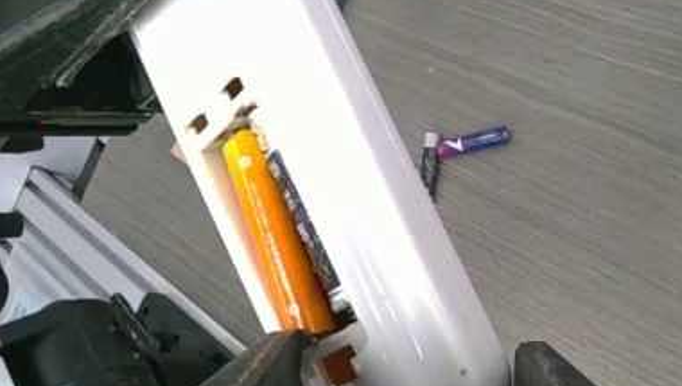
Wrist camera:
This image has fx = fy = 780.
How far does the spot at x=397, y=263 lie from the point of view of this shot? -> About 5.3 inches
For the log: distance between the spot at x=501, y=248 and the spot at x=510, y=257? -> About 0.3 inches
Which object lies further away from the lens, the spot at x=329, y=349 or the spot at x=27, y=8? -> The spot at x=27, y=8
Could you estimate how far the spot at x=501, y=248 is from the camera? -> About 16.9 inches
